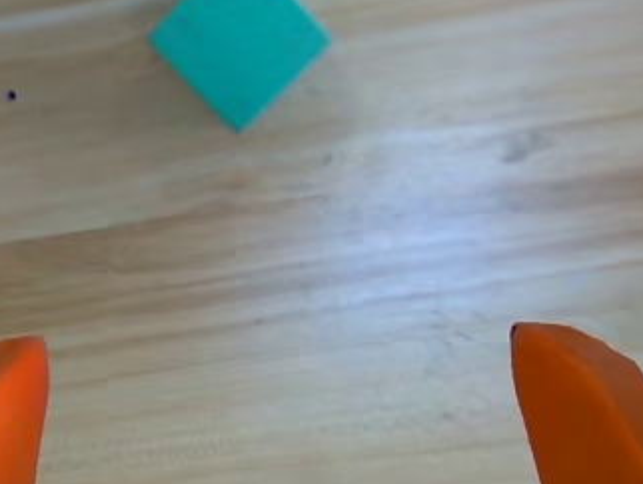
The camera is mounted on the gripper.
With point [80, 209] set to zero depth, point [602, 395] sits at -18 centimeters.
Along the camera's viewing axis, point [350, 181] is 29 centimeters out.
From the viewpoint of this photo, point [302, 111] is 29 centimeters away.
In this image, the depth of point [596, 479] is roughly 11 centimeters.
